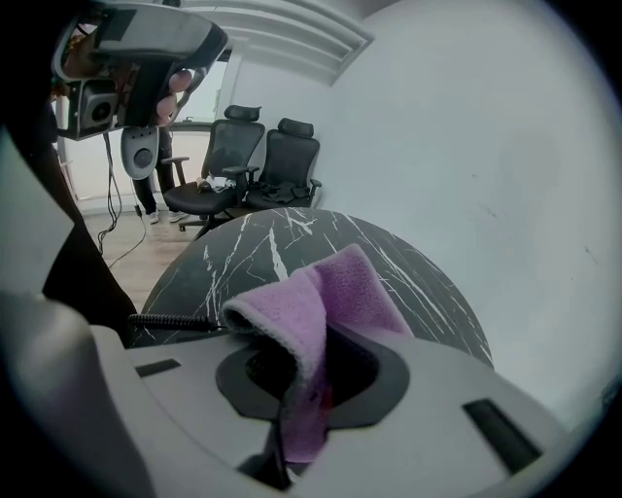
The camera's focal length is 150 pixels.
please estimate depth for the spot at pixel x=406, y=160 around 0.582 metres
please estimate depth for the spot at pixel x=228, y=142 around 0.965 metres
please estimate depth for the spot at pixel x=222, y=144 around 0.967 metres
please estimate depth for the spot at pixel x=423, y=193 around 0.530 metres
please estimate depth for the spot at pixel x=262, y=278 around 0.229 metres
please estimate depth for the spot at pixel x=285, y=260 around 0.277 metres
